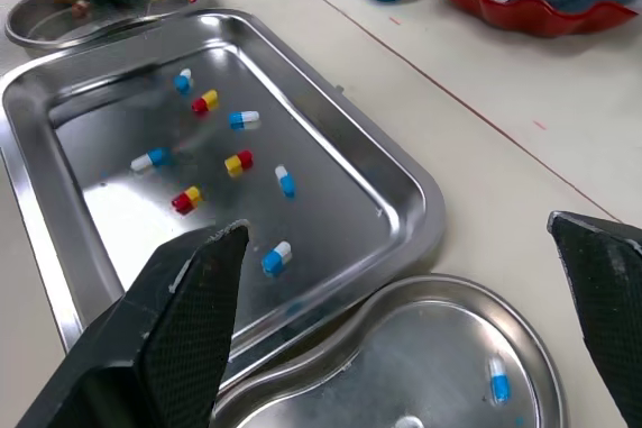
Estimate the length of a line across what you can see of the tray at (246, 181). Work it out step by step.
Physical span ~ 21.2 cm
Opposite edges: (34, 251), (386, 136)
Span in pixels = sqrt((386 - 34)**2 + (251 - 136)**2) = 370 px
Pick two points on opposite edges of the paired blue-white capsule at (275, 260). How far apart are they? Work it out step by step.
Physical span ~ 2.2 cm
Opposite edges: (264, 272), (290, 246)
Span in pixels = sqrt((290 - 264)**2 + (272 - 246)**2) = 37 px
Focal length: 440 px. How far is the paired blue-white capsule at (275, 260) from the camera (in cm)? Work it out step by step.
Distance = focal length * physical span / span in pixels = 440 * 2.2 / 37 = 26.2 cm
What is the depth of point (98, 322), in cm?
6.3
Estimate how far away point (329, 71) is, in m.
0.367
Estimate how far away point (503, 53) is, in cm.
39.2
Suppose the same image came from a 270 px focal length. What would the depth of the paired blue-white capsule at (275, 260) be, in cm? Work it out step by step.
Distance = focal length * physical span / span in pixels = 270 * 2.2 / 37 = 16.1 cm
